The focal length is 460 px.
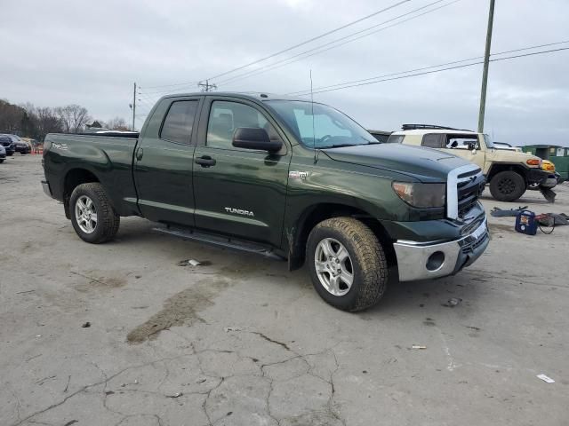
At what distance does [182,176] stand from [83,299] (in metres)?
1.55

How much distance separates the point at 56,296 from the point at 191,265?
144cm

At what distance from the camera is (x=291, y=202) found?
408 cm

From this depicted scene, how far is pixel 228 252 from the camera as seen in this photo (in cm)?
571

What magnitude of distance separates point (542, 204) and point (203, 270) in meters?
10.3

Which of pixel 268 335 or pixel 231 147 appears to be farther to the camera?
pixel 231 147

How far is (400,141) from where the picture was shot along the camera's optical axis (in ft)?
42.2

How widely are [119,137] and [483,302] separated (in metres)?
4.52

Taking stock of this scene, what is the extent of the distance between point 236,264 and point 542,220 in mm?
5673

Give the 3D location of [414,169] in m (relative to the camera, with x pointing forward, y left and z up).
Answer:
(3.65, -1.03, 0.34)

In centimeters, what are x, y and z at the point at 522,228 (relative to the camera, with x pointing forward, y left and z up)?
(742, -382, -25)

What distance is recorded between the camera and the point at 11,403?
2559mm

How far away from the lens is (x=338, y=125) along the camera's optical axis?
4906mm

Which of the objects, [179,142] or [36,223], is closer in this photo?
[179,142]

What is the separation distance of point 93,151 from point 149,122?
3.11 ft

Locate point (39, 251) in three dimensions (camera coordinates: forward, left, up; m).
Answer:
(5.60, 2.96, -0.47)

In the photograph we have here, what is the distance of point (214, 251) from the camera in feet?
18.9

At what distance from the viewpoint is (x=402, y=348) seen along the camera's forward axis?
329cm

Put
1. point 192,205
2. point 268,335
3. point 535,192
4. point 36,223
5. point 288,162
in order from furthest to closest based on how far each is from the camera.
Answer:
point 535,192
point 36,223
point 192,205
point 288,162
point 268,335

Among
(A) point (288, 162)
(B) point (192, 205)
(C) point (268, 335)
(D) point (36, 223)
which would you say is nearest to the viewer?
(C) point (268, 335)

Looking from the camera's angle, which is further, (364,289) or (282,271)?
(282,271)

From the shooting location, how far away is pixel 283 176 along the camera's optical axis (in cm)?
412

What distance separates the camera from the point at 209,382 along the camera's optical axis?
2.79 m
